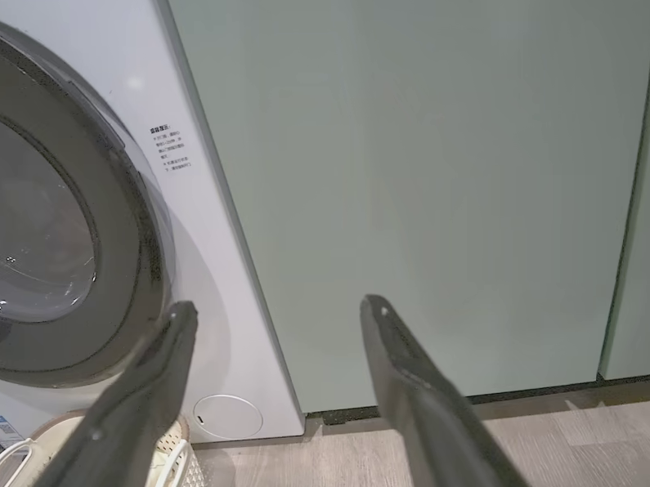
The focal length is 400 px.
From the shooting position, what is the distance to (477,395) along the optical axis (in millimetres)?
599

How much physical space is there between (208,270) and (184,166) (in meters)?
0.130

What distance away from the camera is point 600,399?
0.639 metres

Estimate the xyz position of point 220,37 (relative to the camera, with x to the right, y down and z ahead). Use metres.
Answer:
(-0.093, -0.184, 0.354)

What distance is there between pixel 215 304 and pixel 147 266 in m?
0.106

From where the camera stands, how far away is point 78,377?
0.512 meters

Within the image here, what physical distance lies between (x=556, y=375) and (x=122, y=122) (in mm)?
626

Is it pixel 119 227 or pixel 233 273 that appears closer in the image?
pixel 119 227

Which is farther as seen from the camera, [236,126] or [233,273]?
[233,273]

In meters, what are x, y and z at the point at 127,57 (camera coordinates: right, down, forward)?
(-0.184, -0.174, 0.358)

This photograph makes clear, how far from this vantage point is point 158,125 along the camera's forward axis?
38.8cm

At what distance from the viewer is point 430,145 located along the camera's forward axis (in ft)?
1.340

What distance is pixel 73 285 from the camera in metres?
0.502

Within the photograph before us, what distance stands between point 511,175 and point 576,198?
0.076m

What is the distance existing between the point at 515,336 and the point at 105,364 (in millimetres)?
533

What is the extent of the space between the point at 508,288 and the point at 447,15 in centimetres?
30.6

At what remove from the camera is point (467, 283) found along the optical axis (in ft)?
1.602

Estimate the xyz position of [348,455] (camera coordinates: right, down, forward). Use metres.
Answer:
(0.037, 0.333, 0.618)

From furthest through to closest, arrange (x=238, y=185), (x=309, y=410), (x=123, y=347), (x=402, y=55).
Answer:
(x=309, y=410)
(x=123, y=347)
(x=238, y=185)
(x=402, y=55)

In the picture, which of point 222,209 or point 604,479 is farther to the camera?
point 604,479

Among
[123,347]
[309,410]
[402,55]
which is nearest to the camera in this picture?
[402,55]

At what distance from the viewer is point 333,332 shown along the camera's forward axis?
521 millimetres

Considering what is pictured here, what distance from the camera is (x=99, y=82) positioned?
36.7 centimetres
